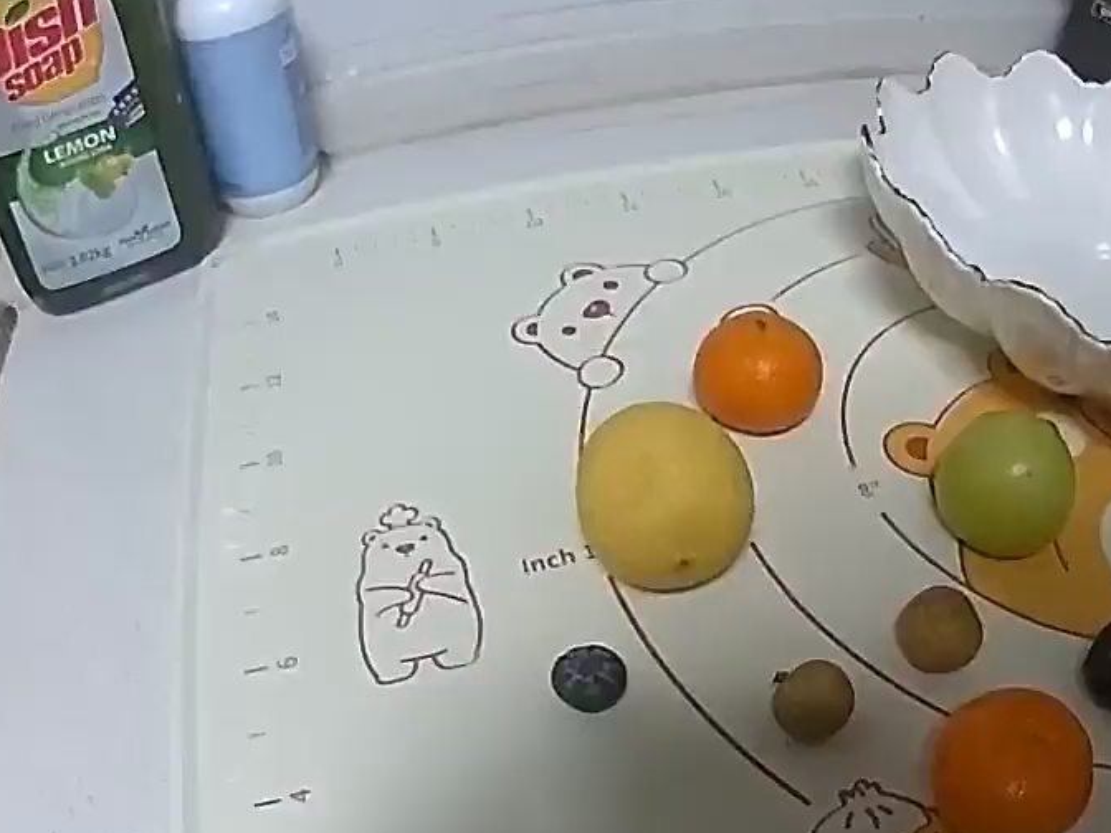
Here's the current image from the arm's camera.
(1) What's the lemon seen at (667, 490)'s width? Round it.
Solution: roughly 5 centimetres
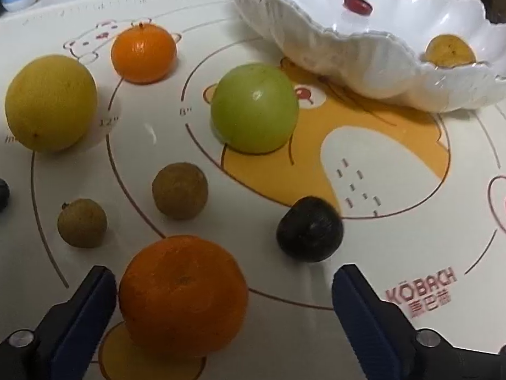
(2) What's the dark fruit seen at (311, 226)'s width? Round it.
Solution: roughly 3 centimetres
